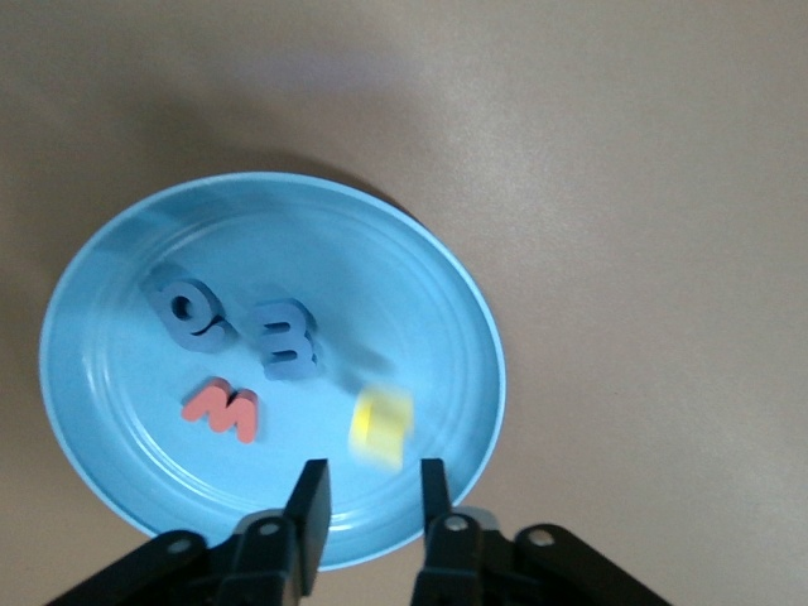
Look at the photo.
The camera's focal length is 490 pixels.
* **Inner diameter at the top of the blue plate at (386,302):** 18.6 centimetres
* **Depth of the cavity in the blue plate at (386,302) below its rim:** 1.9 centimetres
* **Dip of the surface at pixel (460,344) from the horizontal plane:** 21 degrees
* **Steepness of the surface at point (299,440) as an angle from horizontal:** 1 degree
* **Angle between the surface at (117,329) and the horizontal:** 21 degrees
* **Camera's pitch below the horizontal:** 70 degrees
